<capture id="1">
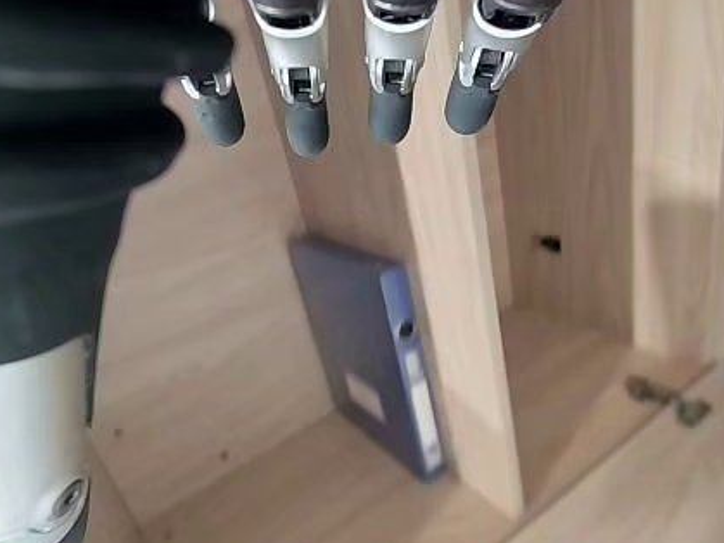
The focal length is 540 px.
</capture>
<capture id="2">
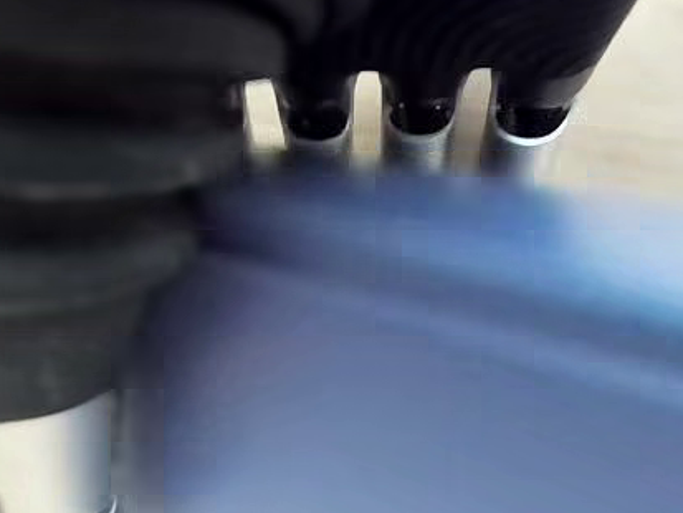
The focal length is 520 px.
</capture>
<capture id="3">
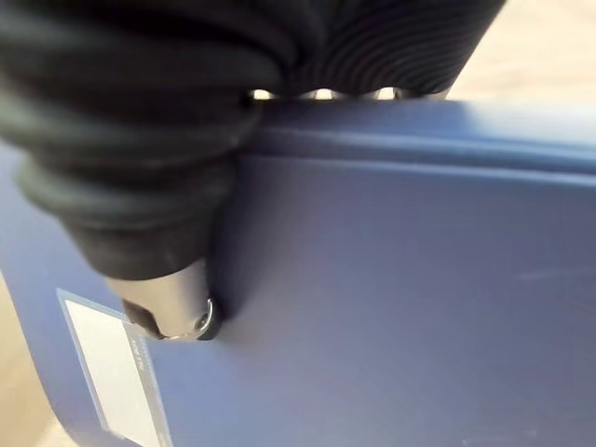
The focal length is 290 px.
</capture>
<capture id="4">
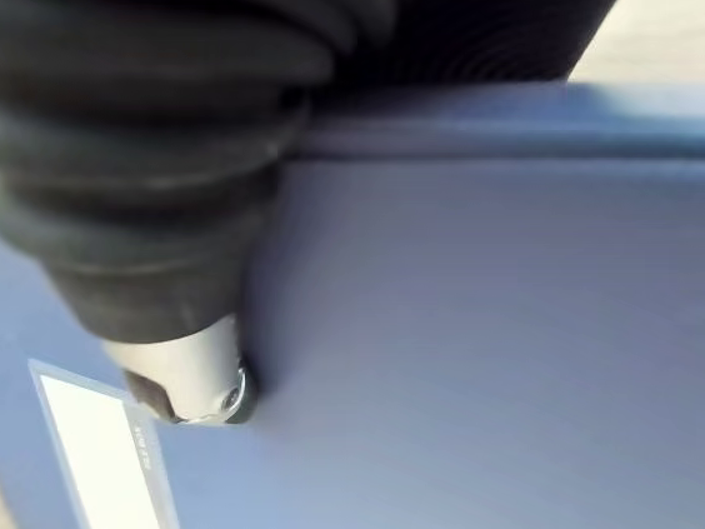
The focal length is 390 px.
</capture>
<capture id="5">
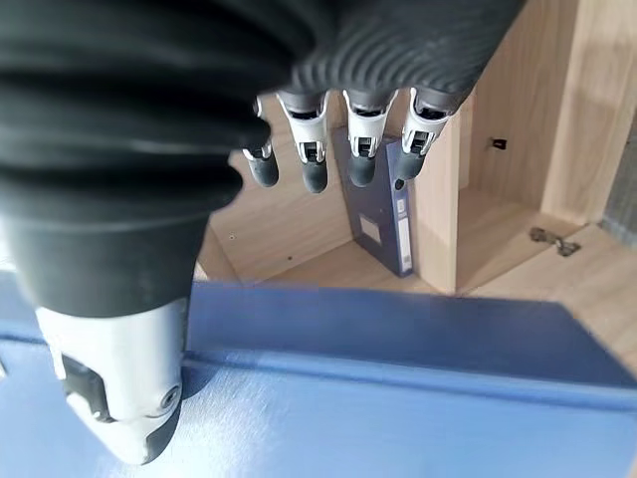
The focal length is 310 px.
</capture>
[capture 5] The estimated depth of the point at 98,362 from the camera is 6.7 cm.
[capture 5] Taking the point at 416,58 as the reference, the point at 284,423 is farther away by 4.4 cm.
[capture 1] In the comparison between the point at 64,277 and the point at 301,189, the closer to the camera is the point at 64,277.
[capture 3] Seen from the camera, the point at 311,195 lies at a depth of 8.3 cm.
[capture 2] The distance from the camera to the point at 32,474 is 6.6 cm.
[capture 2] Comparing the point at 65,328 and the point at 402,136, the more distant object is the point at 402,136.
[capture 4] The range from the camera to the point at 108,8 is 4.4 cm.
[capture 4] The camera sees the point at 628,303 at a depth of 7.6 cm.
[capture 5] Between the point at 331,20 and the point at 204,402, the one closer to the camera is the point at 331,20.
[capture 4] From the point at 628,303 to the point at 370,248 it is 5.0 cm.
